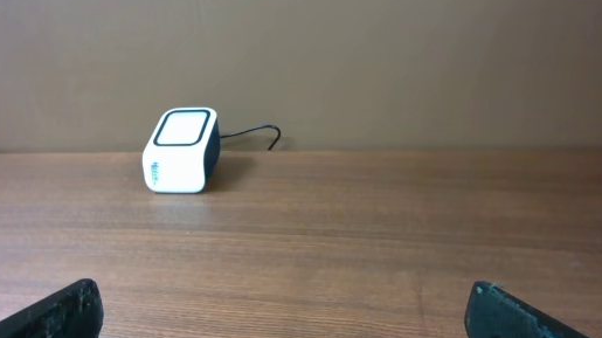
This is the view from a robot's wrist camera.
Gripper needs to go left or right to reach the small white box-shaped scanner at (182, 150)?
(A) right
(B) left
(B) left
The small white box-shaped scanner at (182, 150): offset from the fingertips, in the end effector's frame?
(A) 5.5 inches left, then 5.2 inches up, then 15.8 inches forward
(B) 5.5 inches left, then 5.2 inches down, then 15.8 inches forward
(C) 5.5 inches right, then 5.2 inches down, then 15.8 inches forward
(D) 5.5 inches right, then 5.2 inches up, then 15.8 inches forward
(B) 5.5 inches left, then 5.2 inches down, then 15.8 inches forward
